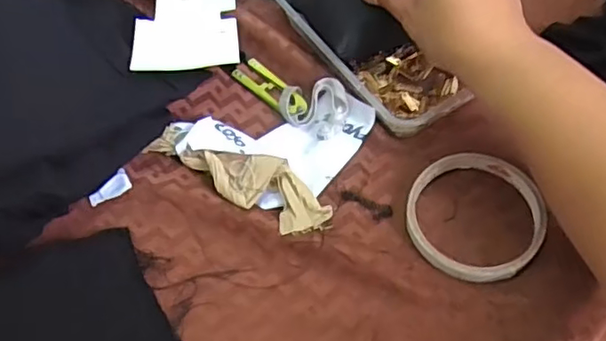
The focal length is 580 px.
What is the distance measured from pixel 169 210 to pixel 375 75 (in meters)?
0.180

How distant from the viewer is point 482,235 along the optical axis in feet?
1.198

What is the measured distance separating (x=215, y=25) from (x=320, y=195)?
15.9 cm

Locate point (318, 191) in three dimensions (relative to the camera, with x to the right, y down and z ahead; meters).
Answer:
(0.010, 0.014, 0.386)

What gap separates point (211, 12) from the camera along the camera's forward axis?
448 mm

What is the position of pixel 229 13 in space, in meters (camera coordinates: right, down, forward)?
(-0.057, -0.122, 0.450)

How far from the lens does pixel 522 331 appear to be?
0.334 metres

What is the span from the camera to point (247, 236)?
0.376 metres

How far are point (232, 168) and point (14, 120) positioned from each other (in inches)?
5.46

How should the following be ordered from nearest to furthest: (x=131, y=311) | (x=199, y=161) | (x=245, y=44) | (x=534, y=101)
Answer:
(x=534, y=101) < (x=131, y=311) < (x=199, y=161) < (x=245, y=44)

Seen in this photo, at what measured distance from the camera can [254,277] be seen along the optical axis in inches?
14.40

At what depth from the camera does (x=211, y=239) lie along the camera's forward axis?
1.236 feet

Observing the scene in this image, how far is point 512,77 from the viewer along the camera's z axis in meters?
0.320

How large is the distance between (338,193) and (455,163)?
7.9 centimetres

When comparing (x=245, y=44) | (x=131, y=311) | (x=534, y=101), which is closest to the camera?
(x=534, y=101)

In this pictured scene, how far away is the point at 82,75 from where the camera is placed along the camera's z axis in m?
0.389

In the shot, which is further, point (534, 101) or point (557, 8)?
point (557, 8)

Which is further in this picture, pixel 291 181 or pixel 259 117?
pixel 259 117

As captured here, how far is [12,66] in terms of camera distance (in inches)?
14.93

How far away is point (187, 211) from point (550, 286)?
231 mm

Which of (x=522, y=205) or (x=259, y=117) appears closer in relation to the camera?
(x=522, y=205)

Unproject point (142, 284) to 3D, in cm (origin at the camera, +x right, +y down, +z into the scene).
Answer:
(-10.1, 7.2, 36.3)

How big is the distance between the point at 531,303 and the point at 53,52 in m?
0.348
